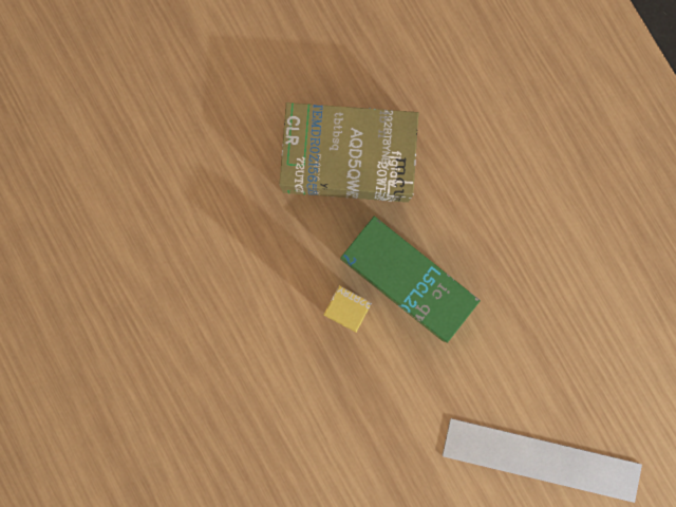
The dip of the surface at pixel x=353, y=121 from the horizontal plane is 0 deg.
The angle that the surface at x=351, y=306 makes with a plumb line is 90 deg.
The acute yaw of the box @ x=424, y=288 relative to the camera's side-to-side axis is 39 deg.
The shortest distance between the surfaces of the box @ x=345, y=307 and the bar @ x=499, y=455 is 3.7 inches.
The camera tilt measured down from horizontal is 85 deg.
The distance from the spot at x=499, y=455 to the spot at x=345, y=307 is 6.4 inches.
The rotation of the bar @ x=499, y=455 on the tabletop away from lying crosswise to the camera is 13 deg.
